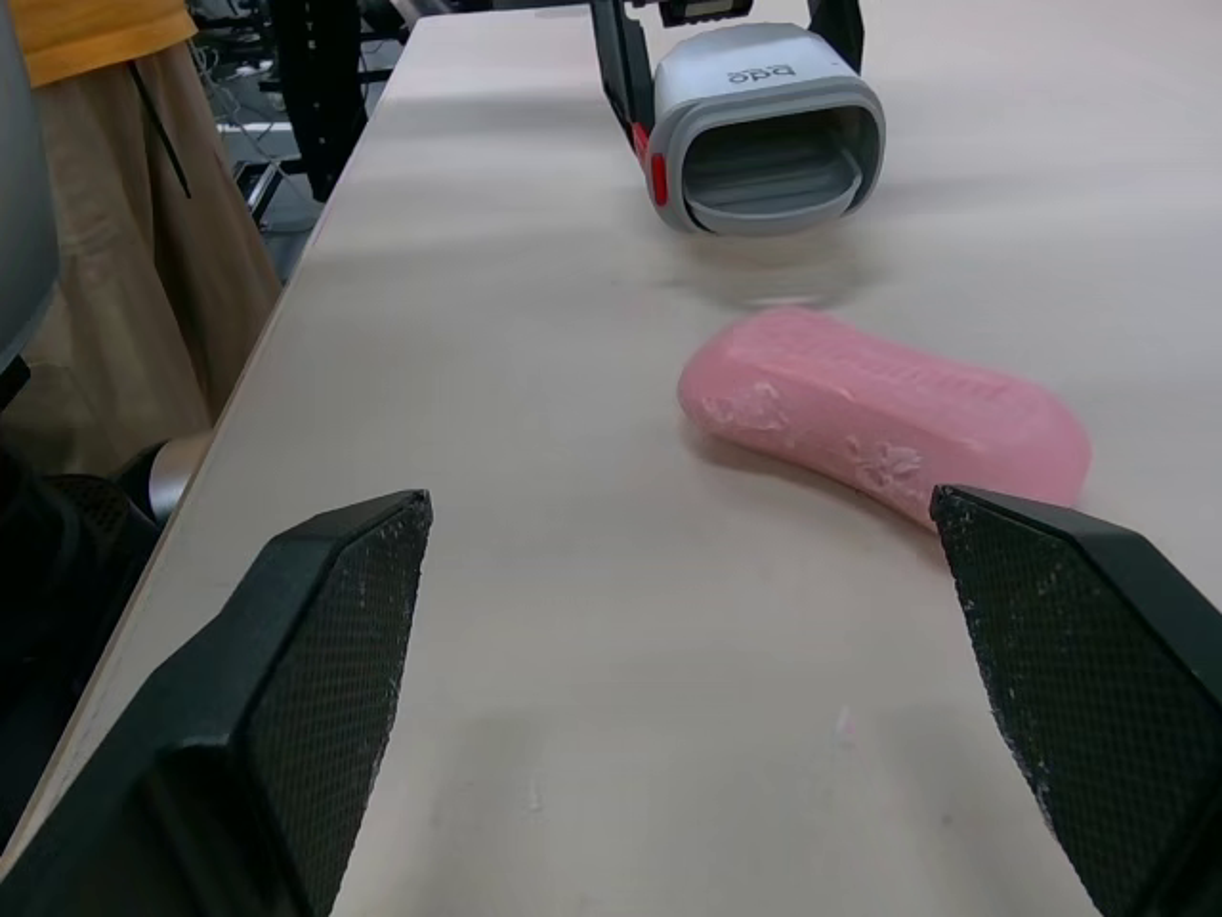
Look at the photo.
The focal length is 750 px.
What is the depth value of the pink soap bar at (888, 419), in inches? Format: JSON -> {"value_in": 6.2}
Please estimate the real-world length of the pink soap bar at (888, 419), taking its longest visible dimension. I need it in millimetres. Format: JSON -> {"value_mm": 89}
